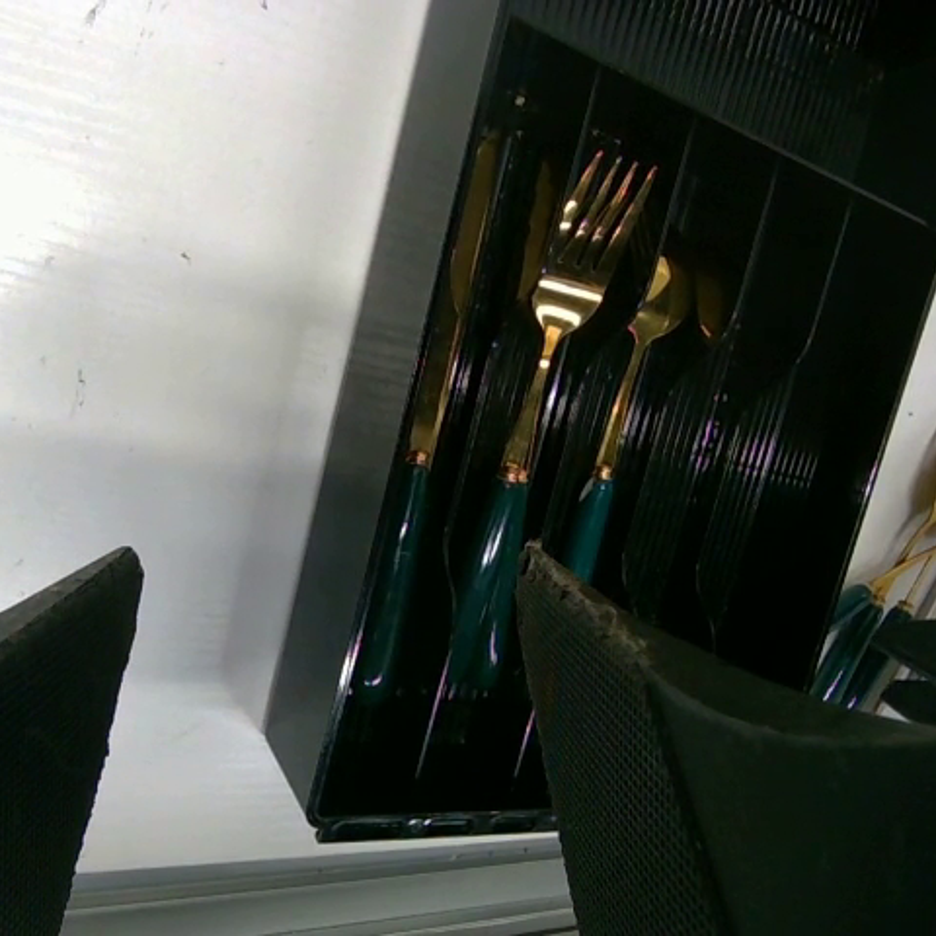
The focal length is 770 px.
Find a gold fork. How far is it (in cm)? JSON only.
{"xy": [595, 223], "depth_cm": 23.9}
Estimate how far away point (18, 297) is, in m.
0.22
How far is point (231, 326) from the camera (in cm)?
24.3
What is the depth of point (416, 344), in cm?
21.6
